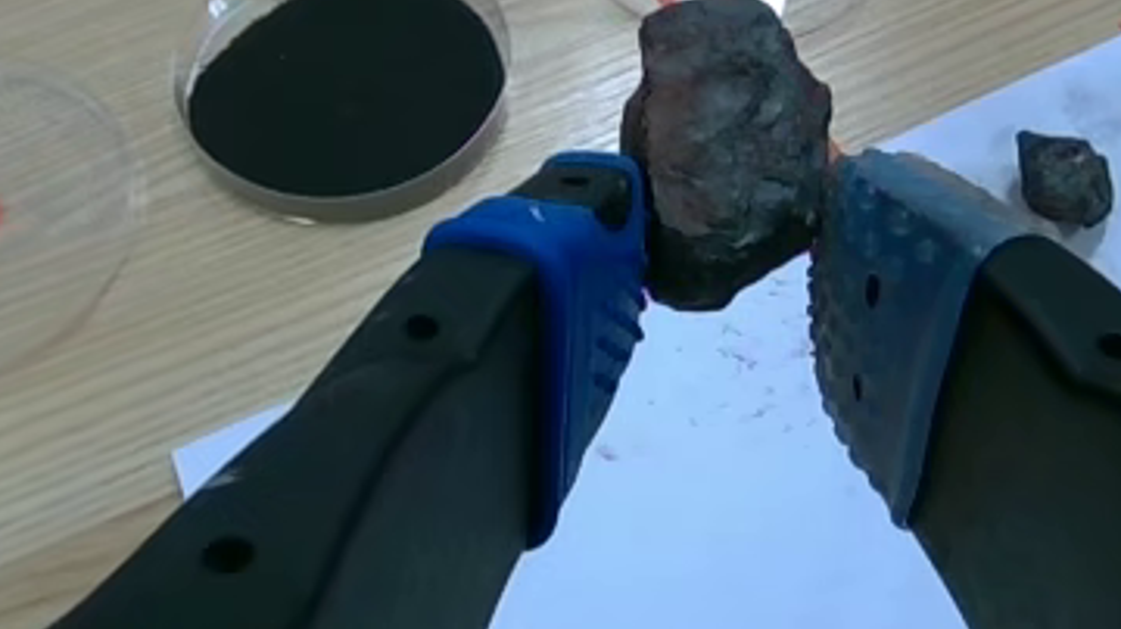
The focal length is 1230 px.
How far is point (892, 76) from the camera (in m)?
0.330
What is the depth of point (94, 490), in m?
0.265
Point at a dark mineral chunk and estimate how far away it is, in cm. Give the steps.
Position in the image: (723, 113)
Opposite edges: (624, 152), (826, 152)
Size in the image = 826 - 624 = 202 px
True size ≈ 2.3 cm
Depth = focal length · true size / size in the image = 1230 · 2.3 / 202 = 14.0 cm
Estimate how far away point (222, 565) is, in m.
0.081
